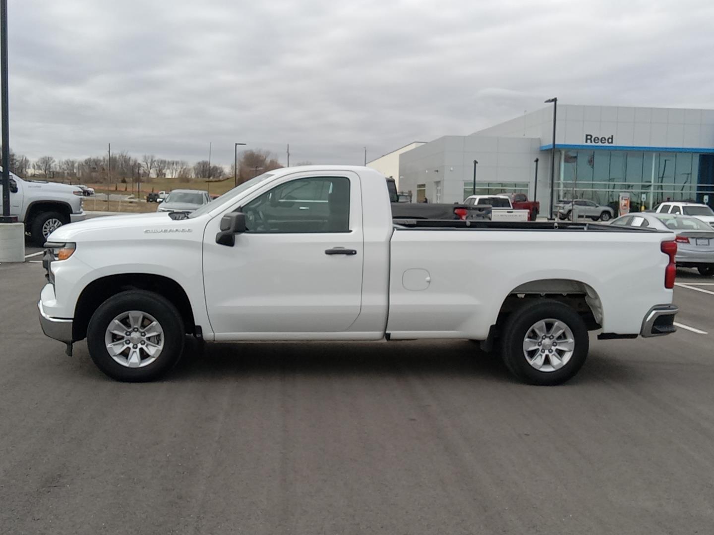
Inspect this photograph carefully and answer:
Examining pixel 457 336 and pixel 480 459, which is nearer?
pixel 480 459

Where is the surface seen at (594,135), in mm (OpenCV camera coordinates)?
(20202, -11228, 60719)

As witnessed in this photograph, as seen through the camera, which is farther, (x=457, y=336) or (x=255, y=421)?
(x=457, y=336)

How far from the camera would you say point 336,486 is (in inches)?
171

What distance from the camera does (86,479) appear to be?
4355 millimetres

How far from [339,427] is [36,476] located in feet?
6.88

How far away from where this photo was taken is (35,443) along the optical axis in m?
4.94

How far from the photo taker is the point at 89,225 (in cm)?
656

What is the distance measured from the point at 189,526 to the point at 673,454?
3.35 meters

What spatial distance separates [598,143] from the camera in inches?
2393

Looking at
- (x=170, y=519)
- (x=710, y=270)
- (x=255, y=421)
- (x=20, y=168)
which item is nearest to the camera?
(x=170, y=519)

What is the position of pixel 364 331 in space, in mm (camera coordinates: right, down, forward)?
(71, 588, 6594)

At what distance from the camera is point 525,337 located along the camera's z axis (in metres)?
6.65

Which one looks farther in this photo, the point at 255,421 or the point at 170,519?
the point at 255,421

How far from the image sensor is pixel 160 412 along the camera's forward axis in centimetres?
566

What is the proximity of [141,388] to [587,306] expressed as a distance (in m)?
4.36

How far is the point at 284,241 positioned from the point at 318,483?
2597 millimetres

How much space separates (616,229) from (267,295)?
355cm

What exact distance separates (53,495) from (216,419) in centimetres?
157

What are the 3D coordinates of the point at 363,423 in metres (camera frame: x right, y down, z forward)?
(0.05, 1.21, 5.51)

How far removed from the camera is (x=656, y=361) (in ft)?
26.2

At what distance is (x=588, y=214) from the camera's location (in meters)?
51.7

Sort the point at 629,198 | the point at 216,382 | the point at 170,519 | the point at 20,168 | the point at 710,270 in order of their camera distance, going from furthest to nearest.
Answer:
the point at 20,168 → the point at 629,198 → the point at 710,270 → the point at 216,382 → the point at 170,519
